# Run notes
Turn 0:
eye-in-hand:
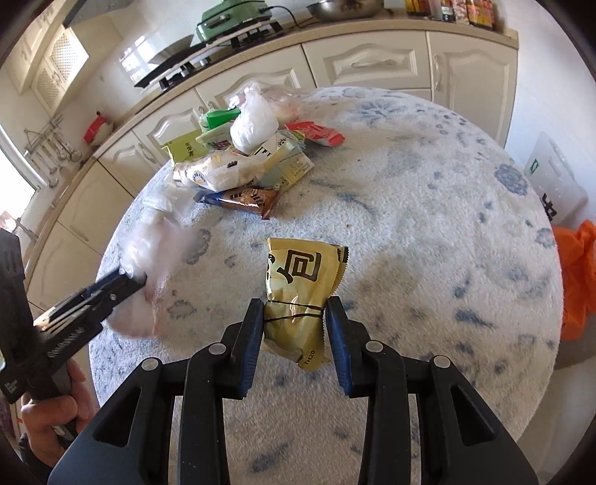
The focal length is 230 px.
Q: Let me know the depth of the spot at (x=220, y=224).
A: 8.3 inches or so.
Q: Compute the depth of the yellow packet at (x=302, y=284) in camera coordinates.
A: That's 4.5 inches.
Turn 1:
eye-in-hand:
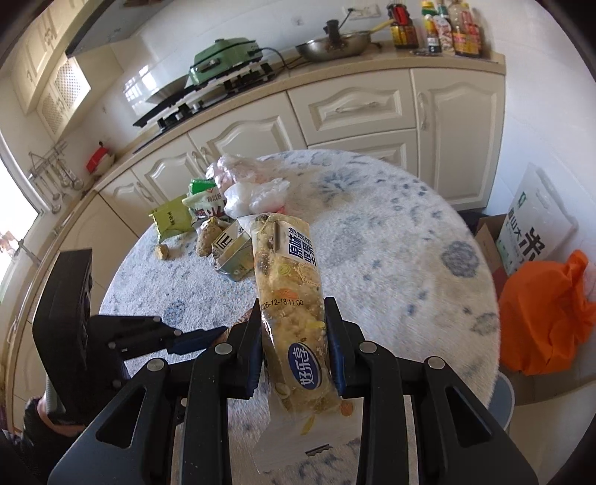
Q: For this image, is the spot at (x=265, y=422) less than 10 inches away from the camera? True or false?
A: True
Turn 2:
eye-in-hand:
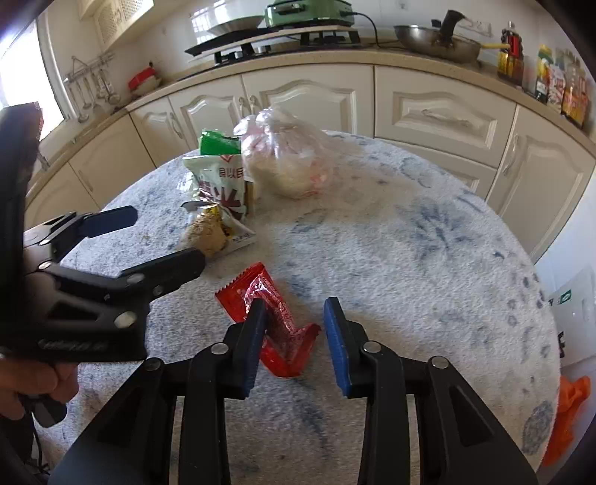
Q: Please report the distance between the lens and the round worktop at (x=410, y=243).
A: I'd estimate 5.7 inches.
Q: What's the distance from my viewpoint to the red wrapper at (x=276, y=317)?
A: It's about 4.6 inches away.
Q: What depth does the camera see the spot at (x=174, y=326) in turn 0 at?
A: Looks like 6.6 inches.
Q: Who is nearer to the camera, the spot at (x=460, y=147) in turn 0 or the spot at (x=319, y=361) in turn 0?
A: Closer: the spot at (x=319, y=361) in turn 0
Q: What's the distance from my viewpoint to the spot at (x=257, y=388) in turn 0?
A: Its depth is about 4.8 inches.
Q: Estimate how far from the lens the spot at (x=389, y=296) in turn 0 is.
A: The spot at (x=389, y=296) in turn 0 sits about 5.0 inches away.
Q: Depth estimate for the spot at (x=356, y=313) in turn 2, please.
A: That's 4.8 inches.
